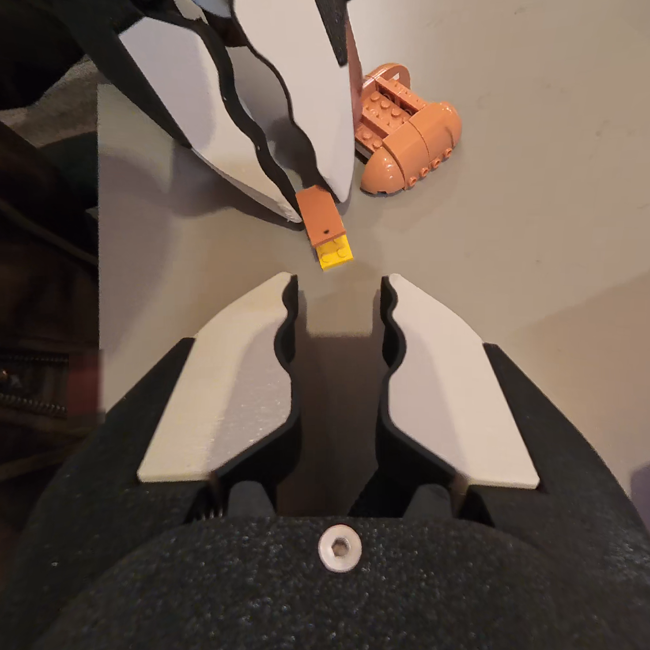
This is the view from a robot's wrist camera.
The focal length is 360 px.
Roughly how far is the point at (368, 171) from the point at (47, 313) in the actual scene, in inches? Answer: 7.2
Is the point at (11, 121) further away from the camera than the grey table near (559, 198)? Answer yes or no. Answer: yes
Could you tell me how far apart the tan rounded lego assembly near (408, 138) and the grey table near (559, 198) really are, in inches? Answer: 3.0
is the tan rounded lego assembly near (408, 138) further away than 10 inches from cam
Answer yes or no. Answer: no
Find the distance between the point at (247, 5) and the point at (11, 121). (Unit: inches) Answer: 78.4
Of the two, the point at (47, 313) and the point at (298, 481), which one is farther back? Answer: point at (47, 313)
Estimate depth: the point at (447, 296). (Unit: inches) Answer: 6.2
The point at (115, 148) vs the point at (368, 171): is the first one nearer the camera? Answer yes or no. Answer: no
